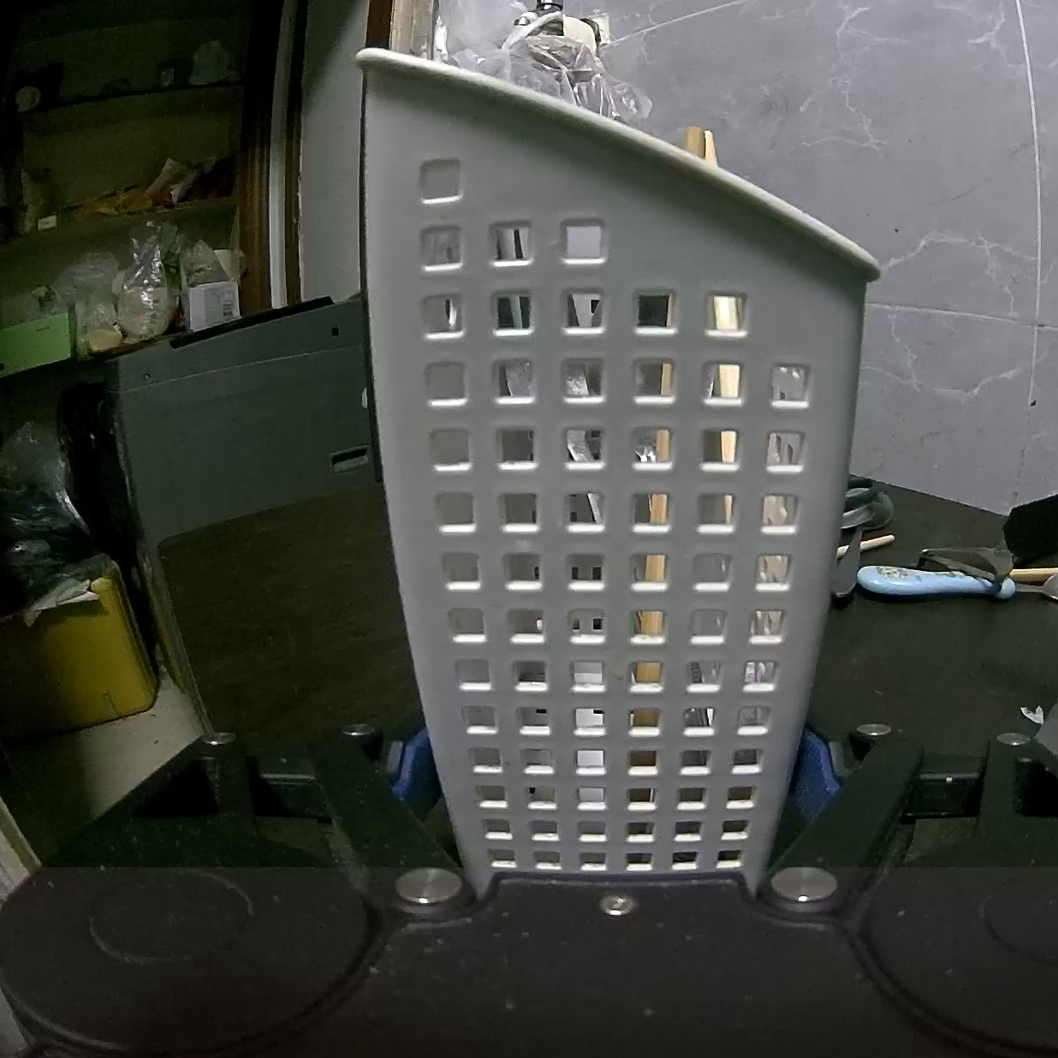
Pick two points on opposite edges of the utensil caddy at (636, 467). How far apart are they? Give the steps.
Actual span ≈ 5.4 cm
Endpoints: (385, 468), (847, 467)
Apparent span = √((847 − 385)² + (468 − 467)²) = 462 px
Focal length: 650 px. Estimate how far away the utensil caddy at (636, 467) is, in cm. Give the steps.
Depth = focal length × actual span / apparent span = 650 × 5.4 / 462 = 7.6 cm
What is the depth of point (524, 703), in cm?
8.5
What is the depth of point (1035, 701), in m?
0.203
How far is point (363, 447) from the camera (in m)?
1.075
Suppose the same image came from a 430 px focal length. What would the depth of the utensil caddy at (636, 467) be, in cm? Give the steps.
Depth = focal length × actual span / apparent span = 430 × 5.4 / 462 = 5.0 cm
